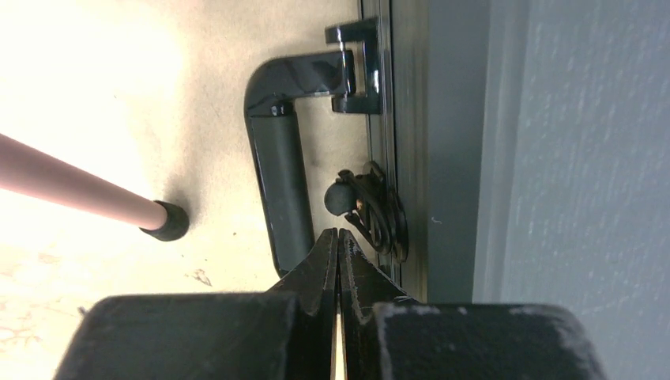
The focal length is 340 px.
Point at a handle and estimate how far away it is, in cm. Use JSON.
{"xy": [272, 130], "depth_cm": 16.1}
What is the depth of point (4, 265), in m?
0.19
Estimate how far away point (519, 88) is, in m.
0.09
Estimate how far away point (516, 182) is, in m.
0.10
